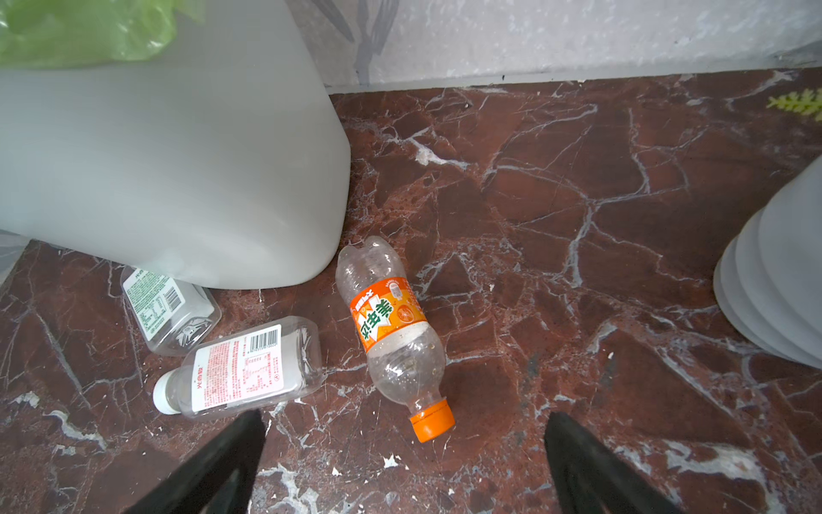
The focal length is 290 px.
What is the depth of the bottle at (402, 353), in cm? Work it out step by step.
True size ≈ 15.9 cm
Edges: (351, 246), (441, 433)
Size in the image = √((441 − 351)² + (433 − 246)²) = 208 px
Depth = focal length × true size ÷ size in the image = 290 × 15.9 ÷ 208 = 22.2 cm
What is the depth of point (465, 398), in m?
0.24
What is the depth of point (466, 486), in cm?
22.2
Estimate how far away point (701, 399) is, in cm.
20.5
